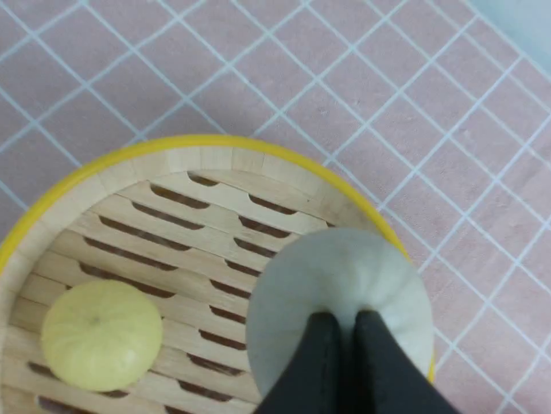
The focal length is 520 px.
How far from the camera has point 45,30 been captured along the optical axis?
36.3 cm

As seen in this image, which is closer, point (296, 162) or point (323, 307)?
point (323, 307)

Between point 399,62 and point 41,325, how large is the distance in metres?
0.293

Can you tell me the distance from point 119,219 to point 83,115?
8.7 centimetres

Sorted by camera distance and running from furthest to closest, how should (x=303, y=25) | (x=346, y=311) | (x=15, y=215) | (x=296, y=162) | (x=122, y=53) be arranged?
(x=303, y=25) > (x=122, y=53) > (x=15, y=215) > (x=296, y=162) > (x=346, y=311)

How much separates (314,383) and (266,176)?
226 millimetres

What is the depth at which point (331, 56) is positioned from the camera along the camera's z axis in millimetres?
384

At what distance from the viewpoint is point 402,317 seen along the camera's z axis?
11.8cm

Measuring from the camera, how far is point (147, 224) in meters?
0.305

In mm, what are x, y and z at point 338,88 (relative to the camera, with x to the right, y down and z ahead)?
(45, -85, 376)

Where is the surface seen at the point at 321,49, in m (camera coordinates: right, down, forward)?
(0.034, -0.116, 0.384)

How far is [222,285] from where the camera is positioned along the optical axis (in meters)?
0.300

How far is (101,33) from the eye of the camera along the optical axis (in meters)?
0.367

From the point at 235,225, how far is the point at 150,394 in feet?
0.332

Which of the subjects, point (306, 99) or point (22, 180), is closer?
point (22, 180)

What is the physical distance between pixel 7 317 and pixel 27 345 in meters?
0.017

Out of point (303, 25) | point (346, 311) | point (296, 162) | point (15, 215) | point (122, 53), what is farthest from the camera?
point (303, 25)

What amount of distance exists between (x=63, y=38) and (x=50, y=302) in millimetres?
182

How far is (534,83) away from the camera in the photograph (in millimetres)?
399

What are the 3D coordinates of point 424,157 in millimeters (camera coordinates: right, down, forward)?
(107, -35, 367)

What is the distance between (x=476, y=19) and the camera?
16.23 inches

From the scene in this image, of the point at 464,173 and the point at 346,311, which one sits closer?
the point at 346,311

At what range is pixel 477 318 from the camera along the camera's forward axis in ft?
1.097
